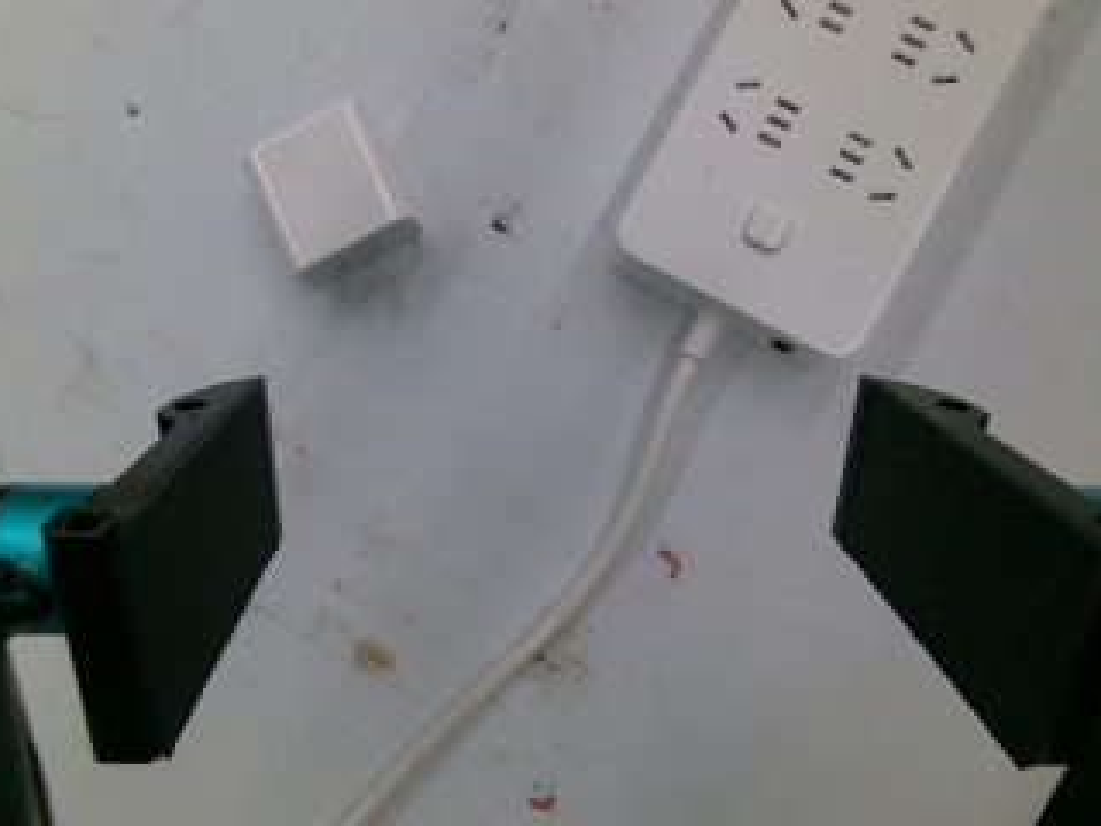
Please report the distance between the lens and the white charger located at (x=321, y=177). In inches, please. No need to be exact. 10 in
